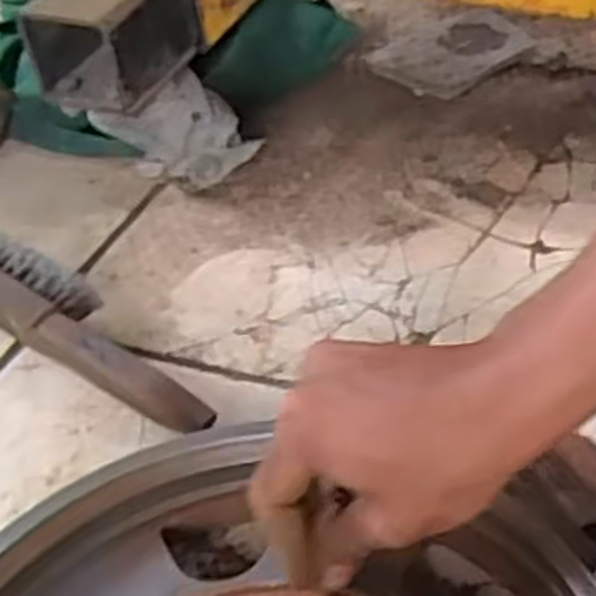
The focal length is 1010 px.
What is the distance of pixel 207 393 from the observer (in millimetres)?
593

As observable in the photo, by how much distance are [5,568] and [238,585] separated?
101mm

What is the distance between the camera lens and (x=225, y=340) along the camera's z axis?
63.0 cm

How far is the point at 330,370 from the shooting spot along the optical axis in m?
0.413

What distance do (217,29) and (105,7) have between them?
4.50 inches

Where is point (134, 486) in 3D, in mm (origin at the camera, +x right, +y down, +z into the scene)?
(-76, 89, 490)

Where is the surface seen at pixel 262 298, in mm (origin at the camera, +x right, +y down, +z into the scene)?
(-22, 1, 655)

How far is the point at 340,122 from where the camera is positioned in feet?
2.639

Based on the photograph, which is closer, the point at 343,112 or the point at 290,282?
the point at 290,282

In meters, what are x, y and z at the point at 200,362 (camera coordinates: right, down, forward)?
(-0.057, 0.039, 0.619)

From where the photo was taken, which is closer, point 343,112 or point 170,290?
point 170,290

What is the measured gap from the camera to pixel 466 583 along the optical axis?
1.552 feet

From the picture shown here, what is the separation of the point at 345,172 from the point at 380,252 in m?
0.099

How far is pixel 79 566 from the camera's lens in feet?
1.564

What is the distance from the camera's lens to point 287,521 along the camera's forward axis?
1.429 ft

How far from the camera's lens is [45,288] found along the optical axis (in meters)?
0.634

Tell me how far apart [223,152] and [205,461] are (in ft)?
0.942

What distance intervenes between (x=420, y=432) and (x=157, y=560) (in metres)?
0.164

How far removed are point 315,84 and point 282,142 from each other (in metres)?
0.075

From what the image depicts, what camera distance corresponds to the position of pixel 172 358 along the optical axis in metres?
0.623
